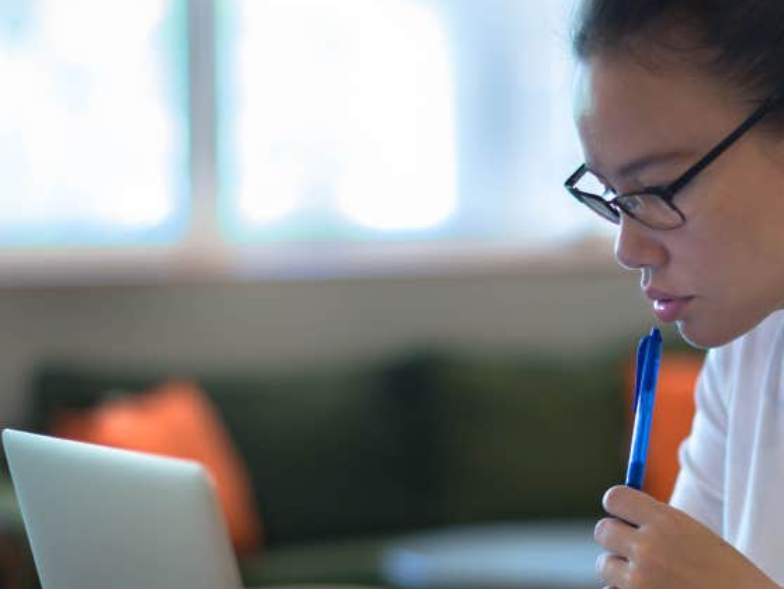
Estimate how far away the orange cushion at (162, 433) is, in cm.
609.3
